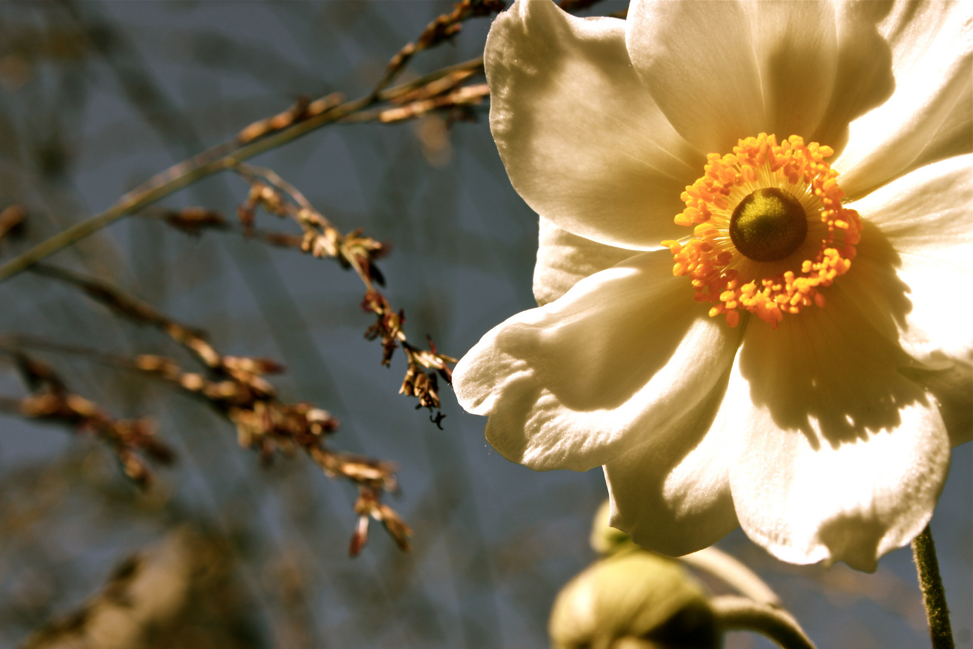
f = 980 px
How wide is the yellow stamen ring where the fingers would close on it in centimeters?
2.1 cm

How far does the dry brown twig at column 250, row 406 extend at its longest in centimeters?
5.5 cm

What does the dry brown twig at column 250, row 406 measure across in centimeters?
0.9 cm

